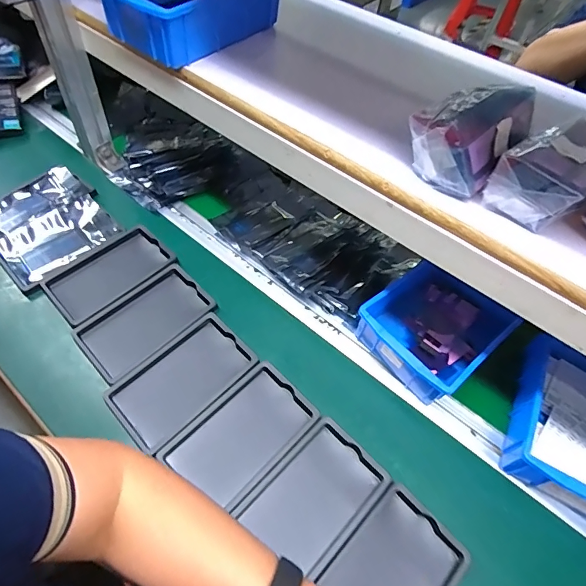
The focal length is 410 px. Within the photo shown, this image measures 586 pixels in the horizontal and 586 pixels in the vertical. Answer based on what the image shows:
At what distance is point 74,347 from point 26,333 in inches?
2.67

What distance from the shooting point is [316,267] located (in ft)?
1.858

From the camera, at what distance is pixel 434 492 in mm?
450

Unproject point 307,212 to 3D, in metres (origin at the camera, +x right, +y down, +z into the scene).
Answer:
(0.021, -0.123, 0.630)

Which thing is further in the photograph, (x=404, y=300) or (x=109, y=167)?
(x=109, y=167)

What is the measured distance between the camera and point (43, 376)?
474 millimetres

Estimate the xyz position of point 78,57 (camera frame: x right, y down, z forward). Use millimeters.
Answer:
(-306, -335, 560)

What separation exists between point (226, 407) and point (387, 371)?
204 mm

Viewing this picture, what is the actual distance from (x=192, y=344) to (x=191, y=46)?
34.1 centimetres

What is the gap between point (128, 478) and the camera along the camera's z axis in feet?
1.067

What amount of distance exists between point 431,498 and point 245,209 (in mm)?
456

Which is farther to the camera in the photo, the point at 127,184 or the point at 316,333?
the point at 127,184

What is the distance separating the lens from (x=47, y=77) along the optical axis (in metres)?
0.734

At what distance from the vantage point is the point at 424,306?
0.573 metres

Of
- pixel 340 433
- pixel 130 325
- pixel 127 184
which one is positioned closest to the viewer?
pixel 340 433

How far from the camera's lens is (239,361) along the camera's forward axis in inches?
19.27

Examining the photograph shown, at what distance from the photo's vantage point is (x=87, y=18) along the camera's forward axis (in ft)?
1.646

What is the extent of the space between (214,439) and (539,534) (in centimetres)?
34.4

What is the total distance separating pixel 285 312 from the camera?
563mm

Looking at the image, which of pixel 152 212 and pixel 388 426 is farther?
pixel 152 212

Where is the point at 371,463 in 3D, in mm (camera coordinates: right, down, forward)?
(81, 178, 444)

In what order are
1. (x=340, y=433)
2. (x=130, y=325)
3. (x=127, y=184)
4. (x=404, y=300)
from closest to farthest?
(x=340, y=433) < (x=130, y=325) < (x=404, y=300) < (x=127, y=184)

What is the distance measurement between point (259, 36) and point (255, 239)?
262mm
